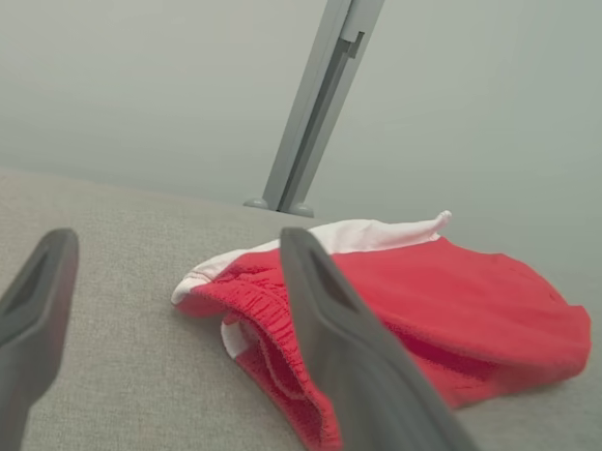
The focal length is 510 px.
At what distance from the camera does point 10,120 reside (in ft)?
1.969

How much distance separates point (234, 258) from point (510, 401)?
179mm

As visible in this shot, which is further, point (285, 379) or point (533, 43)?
point (533, 43)

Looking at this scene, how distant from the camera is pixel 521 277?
1.414ft

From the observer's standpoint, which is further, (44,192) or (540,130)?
(540,130)

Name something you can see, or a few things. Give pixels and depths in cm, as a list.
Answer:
- garment [454,319]: 30.5 cm

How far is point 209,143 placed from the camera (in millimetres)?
696

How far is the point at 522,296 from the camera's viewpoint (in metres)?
0.396

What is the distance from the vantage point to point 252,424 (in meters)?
0.249

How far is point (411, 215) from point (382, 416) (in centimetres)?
79.2

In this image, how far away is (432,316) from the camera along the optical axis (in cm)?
29.8

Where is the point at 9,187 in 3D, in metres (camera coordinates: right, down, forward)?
(-0.219, -0.026, 0.354)

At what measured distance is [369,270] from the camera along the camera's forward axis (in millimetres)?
363

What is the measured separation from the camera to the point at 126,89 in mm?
622

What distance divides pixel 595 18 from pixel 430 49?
0.220m

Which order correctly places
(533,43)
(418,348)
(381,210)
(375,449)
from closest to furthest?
(375,449) → (418,348) → (533,43) → (381,210)

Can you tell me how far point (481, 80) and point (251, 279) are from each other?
59.8 cm

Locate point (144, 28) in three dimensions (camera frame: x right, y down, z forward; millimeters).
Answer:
(-187, -242, 588)
